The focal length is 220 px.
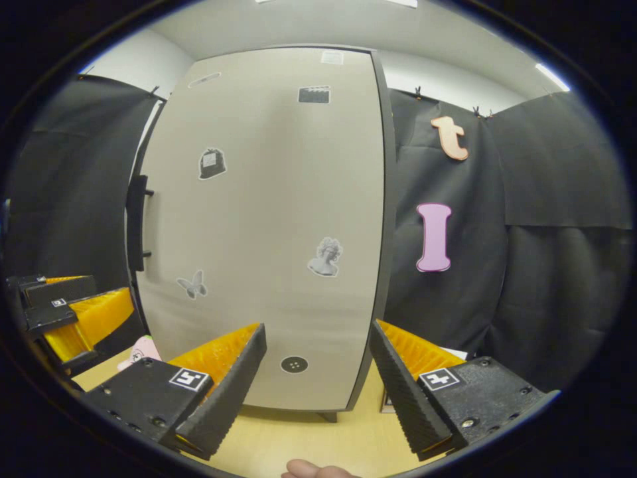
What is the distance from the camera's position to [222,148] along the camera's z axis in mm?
210

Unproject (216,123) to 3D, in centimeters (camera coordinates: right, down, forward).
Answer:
(-12.6, -16.6, 20.7)

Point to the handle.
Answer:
(136, 222)

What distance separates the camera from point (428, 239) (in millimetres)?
769

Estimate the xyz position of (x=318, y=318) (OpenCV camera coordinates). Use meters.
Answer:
(0.000, 0.101, 0.223)

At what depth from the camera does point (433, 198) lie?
0.794m

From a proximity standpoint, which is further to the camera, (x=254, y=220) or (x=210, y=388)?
(x=254, y=220)

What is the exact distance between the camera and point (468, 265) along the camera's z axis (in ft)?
2.454

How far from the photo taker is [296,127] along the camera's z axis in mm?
211

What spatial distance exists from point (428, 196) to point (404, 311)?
54.7 cm

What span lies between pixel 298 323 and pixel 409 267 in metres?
0.655

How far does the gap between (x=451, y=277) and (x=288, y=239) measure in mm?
812

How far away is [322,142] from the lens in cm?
21.2

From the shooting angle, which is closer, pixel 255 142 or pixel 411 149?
pixel 255 142

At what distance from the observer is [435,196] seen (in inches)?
31.28

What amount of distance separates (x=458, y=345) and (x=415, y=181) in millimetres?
877

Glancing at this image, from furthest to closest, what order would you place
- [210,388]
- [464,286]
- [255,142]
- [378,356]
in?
[464,286] → [255,142] → [378,356] → [210,388]

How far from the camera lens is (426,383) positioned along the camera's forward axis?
6.0 centimetres
